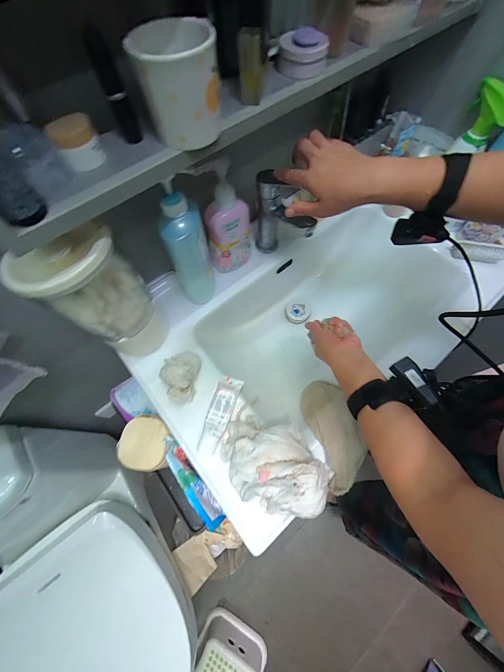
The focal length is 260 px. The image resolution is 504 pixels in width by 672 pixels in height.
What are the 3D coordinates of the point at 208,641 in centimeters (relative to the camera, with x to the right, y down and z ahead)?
(-14.0, 99.4, 84.1)

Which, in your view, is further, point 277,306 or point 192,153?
point 277,306

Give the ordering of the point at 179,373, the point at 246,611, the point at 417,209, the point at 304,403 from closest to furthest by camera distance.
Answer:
the point at 417,209 < the point at 179,373 < the point at 304,403 < the point at 246,611

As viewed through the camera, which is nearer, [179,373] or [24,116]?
[24,116]

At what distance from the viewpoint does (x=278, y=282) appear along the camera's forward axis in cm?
70.1

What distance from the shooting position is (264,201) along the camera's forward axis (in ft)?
1.602

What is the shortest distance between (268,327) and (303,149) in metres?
0.403

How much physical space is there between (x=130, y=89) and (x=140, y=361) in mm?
391

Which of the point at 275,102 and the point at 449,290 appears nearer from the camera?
the point at 275,102

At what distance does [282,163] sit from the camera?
1.964 feet

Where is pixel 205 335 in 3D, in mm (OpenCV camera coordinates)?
(-102, -1, 562)

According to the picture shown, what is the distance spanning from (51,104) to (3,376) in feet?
1.126

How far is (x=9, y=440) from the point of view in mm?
525

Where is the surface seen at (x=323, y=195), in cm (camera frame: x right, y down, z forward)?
(10.0, -19.6, 36.0)

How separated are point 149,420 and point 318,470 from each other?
0.296 meters

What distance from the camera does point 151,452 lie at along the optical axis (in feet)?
1.443

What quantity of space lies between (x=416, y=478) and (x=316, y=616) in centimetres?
117.8

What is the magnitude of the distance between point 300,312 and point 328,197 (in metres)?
0.358

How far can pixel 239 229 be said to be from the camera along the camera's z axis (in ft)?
1.606

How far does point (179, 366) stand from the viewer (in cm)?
44.3

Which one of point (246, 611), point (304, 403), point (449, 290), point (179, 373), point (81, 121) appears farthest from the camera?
point (246, 611)

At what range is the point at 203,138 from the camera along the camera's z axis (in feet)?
0.865

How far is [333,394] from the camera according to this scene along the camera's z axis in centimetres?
49.3
